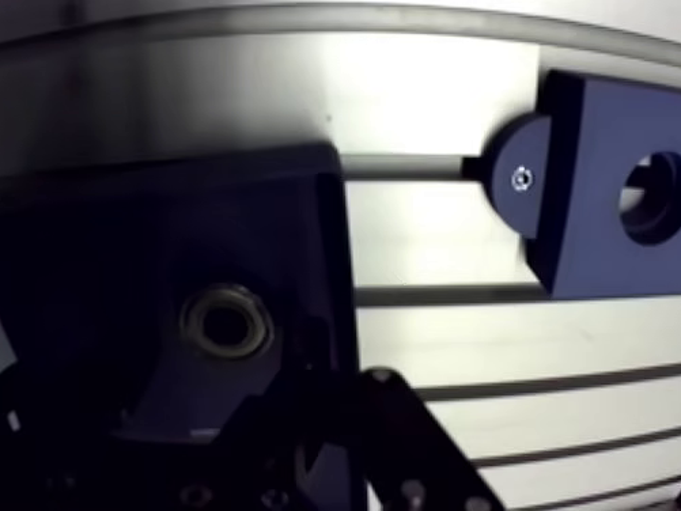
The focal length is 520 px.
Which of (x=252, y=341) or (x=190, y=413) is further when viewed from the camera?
(x=190, y=413)

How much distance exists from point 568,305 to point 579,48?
10.3 centimetres

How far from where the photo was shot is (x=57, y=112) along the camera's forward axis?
156mm

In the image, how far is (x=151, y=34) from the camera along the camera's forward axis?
0.15 metres

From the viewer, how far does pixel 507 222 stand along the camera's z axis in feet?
0.57

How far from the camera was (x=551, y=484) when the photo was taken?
25.6cm

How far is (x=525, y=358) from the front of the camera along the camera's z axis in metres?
0.21

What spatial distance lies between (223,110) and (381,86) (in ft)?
0.17

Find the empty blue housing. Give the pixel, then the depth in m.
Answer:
(589,163), 0.148 m

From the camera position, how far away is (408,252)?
7.37 inches

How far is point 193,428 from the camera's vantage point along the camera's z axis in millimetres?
206

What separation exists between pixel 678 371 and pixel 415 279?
0.544ft

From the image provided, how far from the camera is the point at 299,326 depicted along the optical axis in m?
0.16

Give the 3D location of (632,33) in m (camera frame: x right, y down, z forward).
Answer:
(0.107, -0.081, 0.155)

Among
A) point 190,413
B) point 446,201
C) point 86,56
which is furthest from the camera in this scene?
point 190,413

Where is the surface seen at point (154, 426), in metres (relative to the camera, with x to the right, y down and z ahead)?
(-0.080, 0.073, 0.205)

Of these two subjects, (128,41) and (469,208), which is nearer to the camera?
(128,41)
